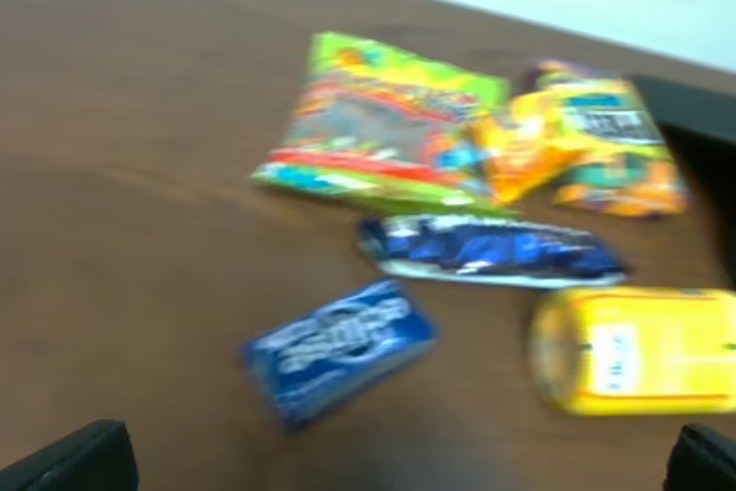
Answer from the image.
Estimate how much forward motion is left before the fingertips come level with the blue packet at pixel (317, 357). A rough figure will do. Don't use digits.
=> thirteen centimetres
aligned with the blue packet at pixel (317, 357) within 3.3 centimetres? True or false?
=> false
